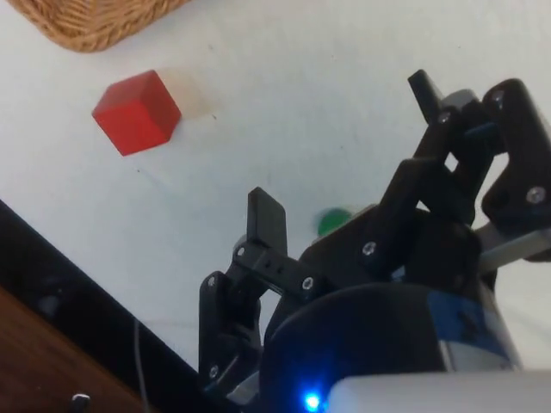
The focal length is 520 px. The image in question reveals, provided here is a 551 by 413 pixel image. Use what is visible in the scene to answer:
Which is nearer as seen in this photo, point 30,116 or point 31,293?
point 30,116

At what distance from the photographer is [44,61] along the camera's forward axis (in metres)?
0.472

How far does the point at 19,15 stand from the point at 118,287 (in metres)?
0.365

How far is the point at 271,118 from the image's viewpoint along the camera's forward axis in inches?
19.29

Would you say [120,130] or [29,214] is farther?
[29,214]

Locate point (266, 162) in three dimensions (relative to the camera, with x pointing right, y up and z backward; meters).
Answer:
(-0.011, 0.054, -0.526)

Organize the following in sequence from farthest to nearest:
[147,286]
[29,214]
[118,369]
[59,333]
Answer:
[118,369] → [59,333] → [147,286] → [29,214]

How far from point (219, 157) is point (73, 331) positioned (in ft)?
1.642

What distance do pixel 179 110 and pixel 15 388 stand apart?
0.758m

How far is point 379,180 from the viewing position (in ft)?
1.733

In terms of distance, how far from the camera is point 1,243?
73.2 cm

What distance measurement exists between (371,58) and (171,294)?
41.2cm

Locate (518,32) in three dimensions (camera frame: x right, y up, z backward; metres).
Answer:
(0.189, 0.144, -0.413)

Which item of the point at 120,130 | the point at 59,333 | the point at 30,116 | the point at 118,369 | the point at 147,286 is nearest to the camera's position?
the point at 120,130

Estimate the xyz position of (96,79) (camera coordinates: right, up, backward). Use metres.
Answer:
(-0.164, 0.124, -0.480)

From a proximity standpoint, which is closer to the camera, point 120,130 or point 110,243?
point 120,130

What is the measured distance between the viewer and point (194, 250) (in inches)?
24.81

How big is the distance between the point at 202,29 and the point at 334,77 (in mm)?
118

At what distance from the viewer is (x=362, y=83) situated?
45.6cm

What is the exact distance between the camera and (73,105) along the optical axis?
50.2 cm

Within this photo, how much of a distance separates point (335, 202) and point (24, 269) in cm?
48.8

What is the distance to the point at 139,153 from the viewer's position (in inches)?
21.05

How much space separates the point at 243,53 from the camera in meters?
0.448
